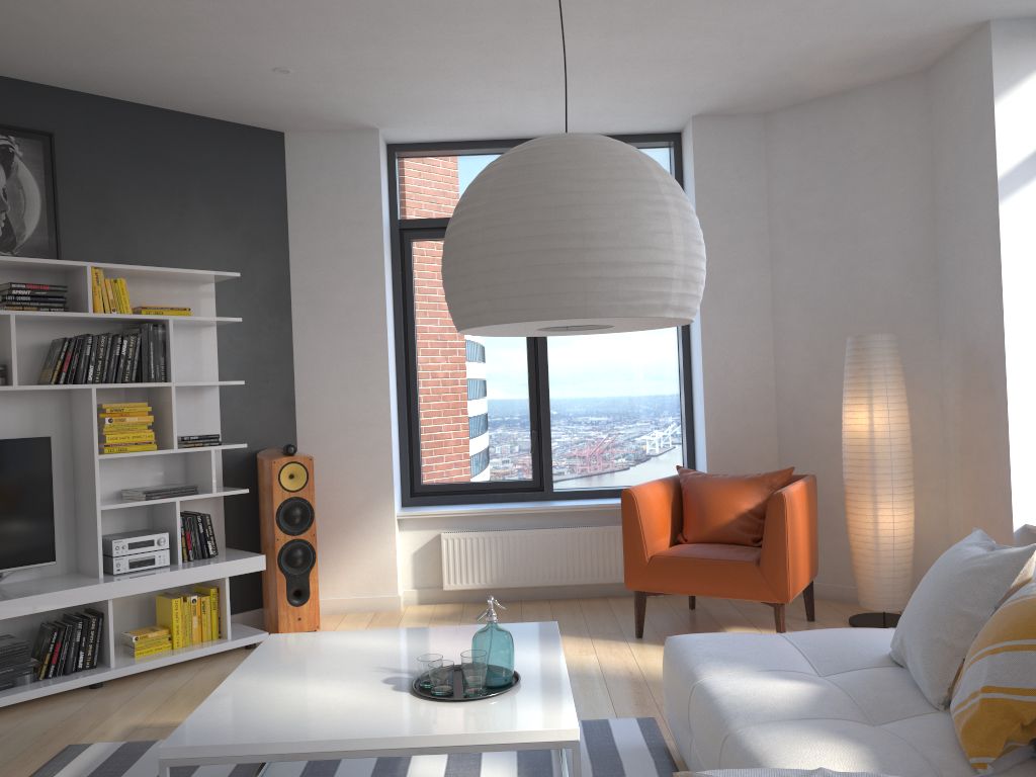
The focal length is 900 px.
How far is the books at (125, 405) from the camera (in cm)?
468.2
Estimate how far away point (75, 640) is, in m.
4.301
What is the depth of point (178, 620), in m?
4.701
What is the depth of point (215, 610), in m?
4.849
